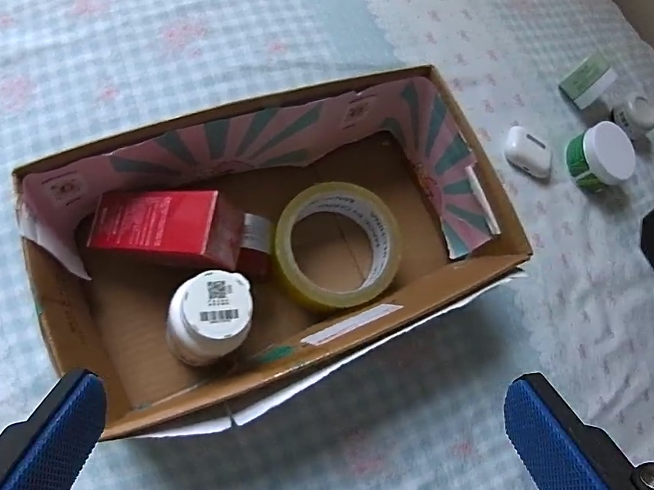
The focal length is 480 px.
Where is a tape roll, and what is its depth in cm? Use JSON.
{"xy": [347, 200], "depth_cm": 36.9}
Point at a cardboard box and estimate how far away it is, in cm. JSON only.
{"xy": [104, 322], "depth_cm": 32.6}
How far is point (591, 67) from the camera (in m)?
0.447
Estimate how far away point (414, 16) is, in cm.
47.7
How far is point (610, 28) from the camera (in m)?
0.567
